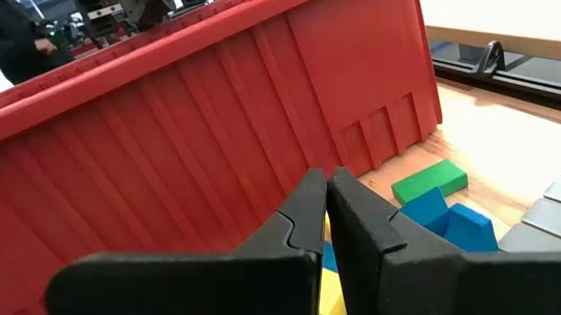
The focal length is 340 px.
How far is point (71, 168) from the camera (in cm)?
22.6
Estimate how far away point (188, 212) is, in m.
0.274
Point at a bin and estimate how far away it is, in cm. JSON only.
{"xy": [144, 150], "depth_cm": 24.3}
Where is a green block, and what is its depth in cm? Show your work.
Position in the image: (443, 175)
Edges: (398, 200), (461, 170)
Size in pixels = √((461 − 398)² + (200 − 170)²) = 70 px
Physical size ≈ 6.3 cm
Depth = focal length × physical size / size in pixels = 340 × 6.3 / 70 = 30.6 cm
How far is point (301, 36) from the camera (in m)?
0.269
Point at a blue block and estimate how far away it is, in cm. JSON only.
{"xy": [471, 235], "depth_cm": 23.5}
